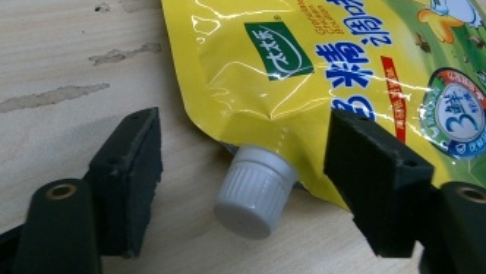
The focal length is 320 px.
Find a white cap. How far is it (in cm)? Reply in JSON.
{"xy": [261, 179], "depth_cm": 10.1}
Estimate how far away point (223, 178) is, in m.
0.122
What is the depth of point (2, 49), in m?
0.119
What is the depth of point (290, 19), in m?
0.140
